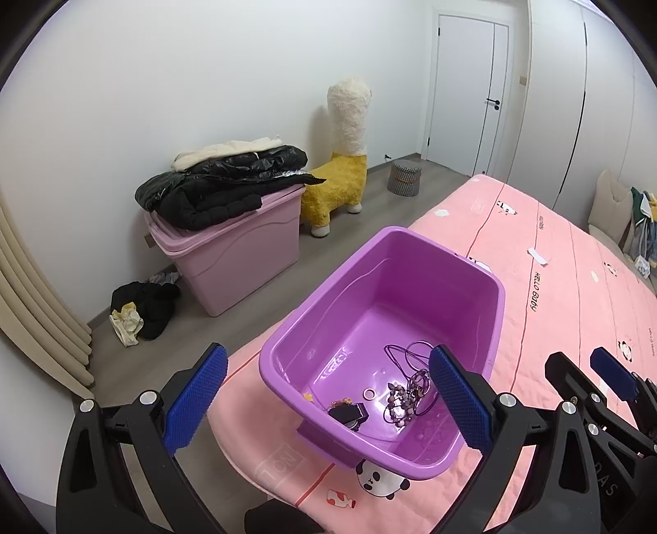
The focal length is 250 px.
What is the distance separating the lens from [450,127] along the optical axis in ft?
7.46

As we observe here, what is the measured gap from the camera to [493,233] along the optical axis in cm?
78.2

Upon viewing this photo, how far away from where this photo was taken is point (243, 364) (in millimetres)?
447

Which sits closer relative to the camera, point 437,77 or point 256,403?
point 256,403

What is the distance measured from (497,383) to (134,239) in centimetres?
154.3

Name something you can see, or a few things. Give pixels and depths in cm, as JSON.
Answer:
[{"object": "white panel door", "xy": [468, 90], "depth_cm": 183.3}, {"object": "grey wooden floor", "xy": [230, 328], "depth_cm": 105.4}]

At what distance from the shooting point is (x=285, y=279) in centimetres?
127.6

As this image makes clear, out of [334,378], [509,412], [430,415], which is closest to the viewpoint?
[509,412]

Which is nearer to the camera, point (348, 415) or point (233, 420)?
point (348, 415)

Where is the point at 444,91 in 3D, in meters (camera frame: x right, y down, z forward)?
(1.296, -2.053, 2.034)

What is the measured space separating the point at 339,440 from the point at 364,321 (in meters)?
0.33

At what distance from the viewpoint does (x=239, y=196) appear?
87.6cm

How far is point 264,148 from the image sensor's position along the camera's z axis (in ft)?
3.29

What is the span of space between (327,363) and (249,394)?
0.509 ft

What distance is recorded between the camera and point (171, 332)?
39.82 inches

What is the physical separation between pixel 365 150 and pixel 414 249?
1303mm

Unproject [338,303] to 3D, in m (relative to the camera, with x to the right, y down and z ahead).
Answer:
(0.014, 0.044, 0.386)

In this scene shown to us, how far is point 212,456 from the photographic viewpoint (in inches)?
25.08
